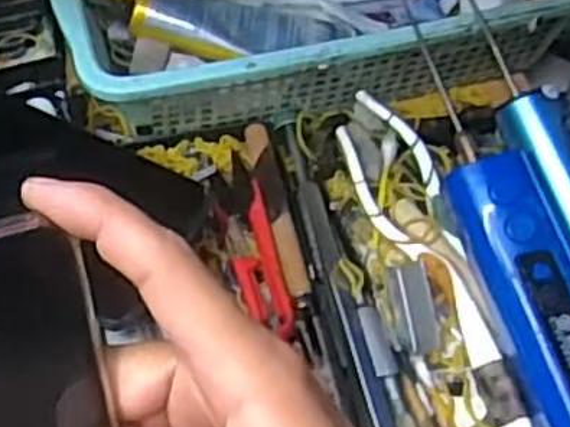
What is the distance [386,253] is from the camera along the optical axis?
1.365 feet

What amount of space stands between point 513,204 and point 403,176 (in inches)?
3.30

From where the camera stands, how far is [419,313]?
39.5cm

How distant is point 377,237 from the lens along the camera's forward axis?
0.419 m

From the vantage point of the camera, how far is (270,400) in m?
0.250

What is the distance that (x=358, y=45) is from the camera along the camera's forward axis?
1.329 ft

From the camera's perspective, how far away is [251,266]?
40.7cm

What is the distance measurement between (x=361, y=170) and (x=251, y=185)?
0.052 metres

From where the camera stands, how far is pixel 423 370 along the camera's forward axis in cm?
38.9

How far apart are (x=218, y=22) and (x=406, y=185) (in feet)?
0.406

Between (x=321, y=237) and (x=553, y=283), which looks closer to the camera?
(x=553, y=283)

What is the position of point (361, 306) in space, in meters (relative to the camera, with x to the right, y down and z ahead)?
(0.032, 0.040, 0.398)

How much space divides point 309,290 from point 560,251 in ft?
0.344

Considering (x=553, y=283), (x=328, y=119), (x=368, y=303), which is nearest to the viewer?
(x=553, y=283)

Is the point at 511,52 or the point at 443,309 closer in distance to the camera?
the point at 443,309

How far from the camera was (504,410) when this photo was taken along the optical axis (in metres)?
0.373

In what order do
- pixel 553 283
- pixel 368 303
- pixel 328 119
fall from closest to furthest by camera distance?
pixel 553 283
pixel 368 303
pixel 328 119

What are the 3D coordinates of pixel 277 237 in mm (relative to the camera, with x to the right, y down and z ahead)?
(-4, 10, 414)

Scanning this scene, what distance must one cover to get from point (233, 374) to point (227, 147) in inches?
8.29

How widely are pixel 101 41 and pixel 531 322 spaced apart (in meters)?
0.256

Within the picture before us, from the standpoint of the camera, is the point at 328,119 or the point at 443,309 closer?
the point at 443,309

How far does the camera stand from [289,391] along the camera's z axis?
0.830 ft

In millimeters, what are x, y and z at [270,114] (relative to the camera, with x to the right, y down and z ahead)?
(-8, -50, 451)
